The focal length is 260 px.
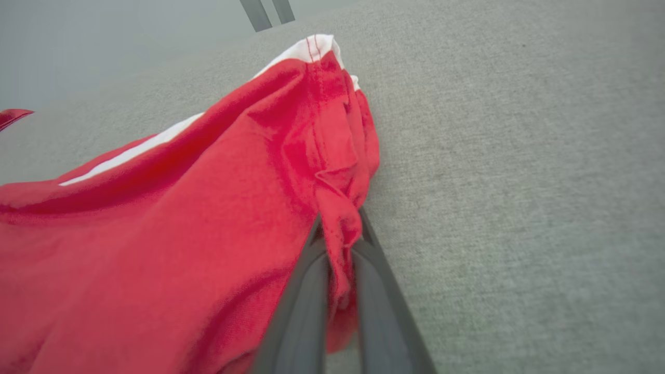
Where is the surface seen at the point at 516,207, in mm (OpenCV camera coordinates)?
(77, 9, 106)

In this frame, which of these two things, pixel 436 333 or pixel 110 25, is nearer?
pixel 436 333

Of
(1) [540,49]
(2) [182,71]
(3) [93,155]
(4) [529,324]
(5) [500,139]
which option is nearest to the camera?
(4) [529,324]

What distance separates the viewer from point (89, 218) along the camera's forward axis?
0.454 feet

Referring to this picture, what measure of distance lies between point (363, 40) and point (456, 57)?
3.02 inches

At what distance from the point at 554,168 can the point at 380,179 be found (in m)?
0.076

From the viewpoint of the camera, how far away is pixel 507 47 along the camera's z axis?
160 mm

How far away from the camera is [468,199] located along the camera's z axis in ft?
0.368

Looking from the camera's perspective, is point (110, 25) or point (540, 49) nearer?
point (540, 49)

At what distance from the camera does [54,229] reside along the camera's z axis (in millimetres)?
138

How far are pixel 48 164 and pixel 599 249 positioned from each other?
1.277ft

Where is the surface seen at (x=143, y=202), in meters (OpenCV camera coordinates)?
(-0.102, 0.009, 0.137)

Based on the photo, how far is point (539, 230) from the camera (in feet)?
0.324

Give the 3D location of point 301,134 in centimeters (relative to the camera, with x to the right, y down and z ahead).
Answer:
(-1.5, -2.5, 12.5)

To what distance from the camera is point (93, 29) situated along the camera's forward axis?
1.780 feet

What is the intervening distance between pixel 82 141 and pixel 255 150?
0.226m

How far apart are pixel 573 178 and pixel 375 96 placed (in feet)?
0.354

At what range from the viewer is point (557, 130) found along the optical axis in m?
0.120

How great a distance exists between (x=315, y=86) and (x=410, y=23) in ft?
0.427

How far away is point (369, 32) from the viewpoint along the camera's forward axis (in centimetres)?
21.1

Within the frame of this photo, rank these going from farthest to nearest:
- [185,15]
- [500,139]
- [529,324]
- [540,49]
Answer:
[185,15] > [540,49] > [500,139] > [529,324]

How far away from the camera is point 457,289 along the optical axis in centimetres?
9.6

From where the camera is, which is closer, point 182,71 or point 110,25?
point 182,71
